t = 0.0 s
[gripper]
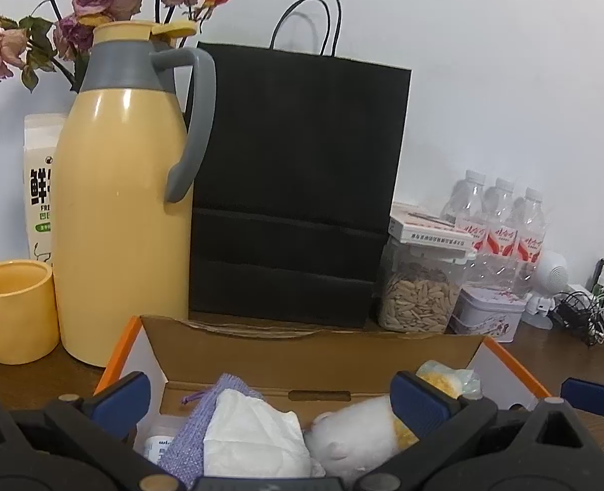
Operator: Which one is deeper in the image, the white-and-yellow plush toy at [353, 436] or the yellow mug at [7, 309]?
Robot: the yellow mug
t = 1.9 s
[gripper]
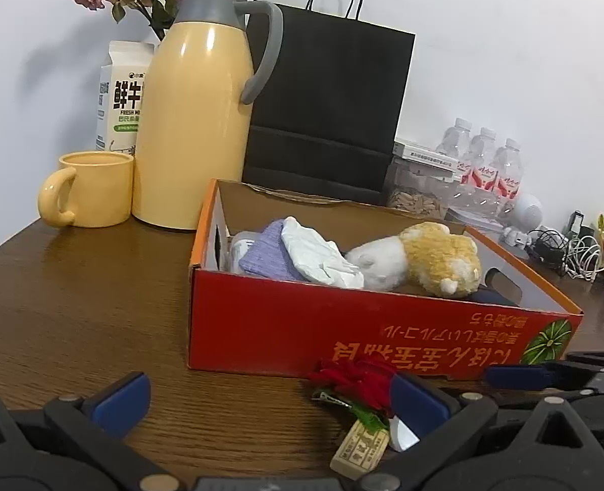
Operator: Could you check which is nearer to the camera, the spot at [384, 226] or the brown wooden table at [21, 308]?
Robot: the brown wooden table at [21, 308]
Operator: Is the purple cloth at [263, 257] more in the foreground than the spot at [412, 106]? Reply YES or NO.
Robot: YES
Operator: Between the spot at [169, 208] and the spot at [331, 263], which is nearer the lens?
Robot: the spot at [331, 263]
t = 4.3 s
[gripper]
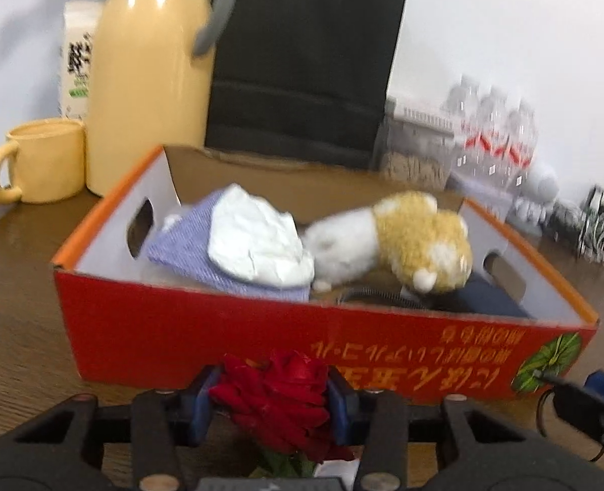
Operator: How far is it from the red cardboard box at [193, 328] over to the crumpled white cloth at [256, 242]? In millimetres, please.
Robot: 84 millimeters
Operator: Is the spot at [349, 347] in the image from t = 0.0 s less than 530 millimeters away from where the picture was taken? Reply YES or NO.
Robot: YES
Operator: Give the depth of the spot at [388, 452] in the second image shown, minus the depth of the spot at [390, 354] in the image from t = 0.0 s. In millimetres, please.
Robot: -149 millimeters
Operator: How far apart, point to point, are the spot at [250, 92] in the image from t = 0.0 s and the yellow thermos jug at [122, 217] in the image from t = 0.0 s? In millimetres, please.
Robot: 219 millimeters
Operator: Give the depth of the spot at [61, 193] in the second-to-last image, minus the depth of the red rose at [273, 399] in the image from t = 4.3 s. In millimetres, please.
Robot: 252 millimeters
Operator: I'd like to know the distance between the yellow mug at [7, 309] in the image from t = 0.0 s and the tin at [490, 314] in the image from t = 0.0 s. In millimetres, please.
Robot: 575 millimeters
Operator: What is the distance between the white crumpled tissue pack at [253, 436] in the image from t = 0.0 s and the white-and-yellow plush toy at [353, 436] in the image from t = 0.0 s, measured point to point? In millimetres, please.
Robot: 66 millimeters
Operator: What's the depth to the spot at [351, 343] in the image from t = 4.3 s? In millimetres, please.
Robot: 168 millimeters
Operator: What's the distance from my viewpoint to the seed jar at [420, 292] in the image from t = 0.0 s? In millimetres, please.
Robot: 466 millimeters
